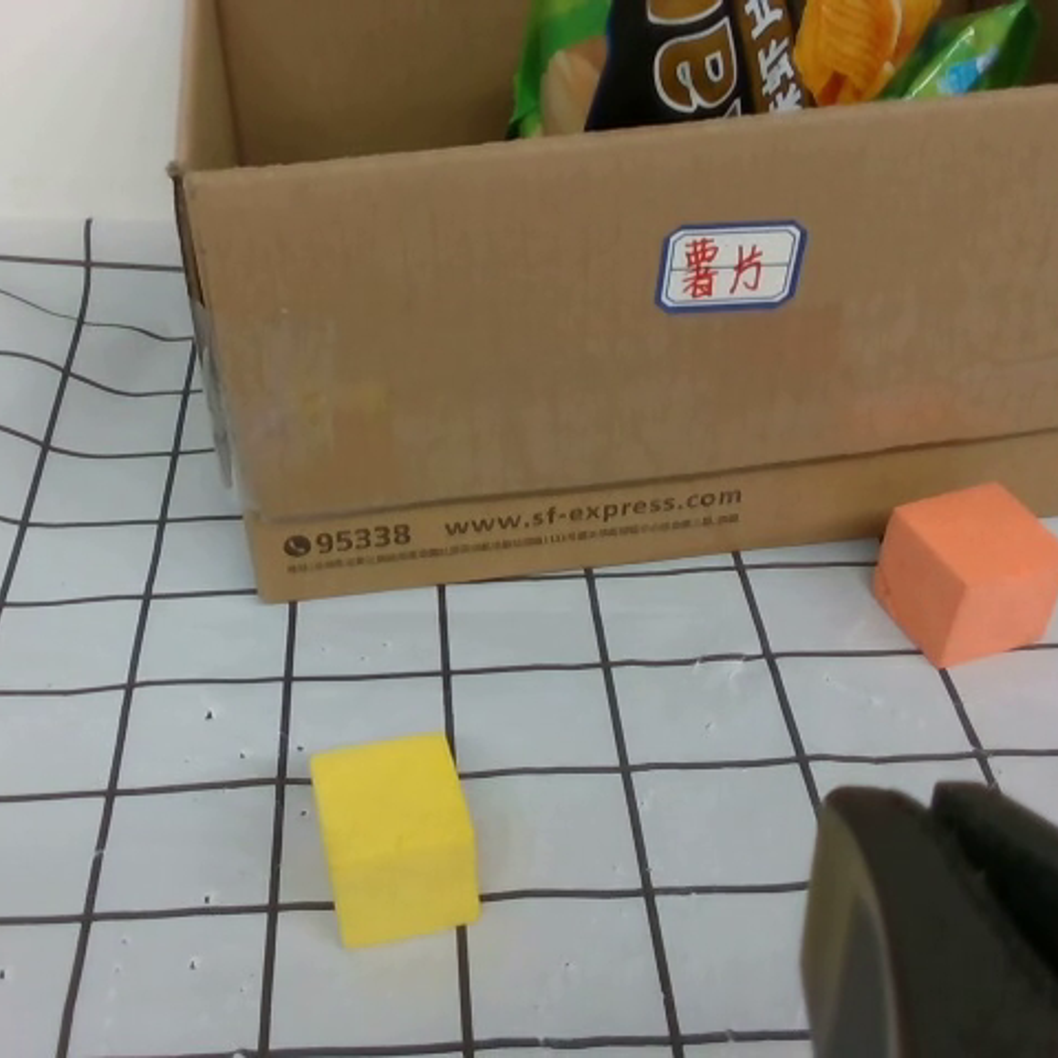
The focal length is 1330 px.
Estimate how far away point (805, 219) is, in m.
0.354
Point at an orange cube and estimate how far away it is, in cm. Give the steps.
Pixel: (968, 578)
Edges: (950, 494), (995, 653)
Size in the image = sqrt((995 - 950)^2 + (653 - 494)^2) = 165 px
True size: about 4.8 cm
Distance = focal length * true size / size in the image = 1330 * 4.8 / 165 = 38.7 cm
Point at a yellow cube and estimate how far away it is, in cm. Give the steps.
Pixel: (395, 825)
Edges: (380, 744), (417, 934)
Size in the image = sqrt((417 - 380)^2 + (934 - 744)^2) = 194 px
True size: about 4.9 cm
Distance = focal length * true size / size in the image = 1330 * 4.9 / 194 = 33.6 cm
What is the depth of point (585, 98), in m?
0.445
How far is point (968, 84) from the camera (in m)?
0.435
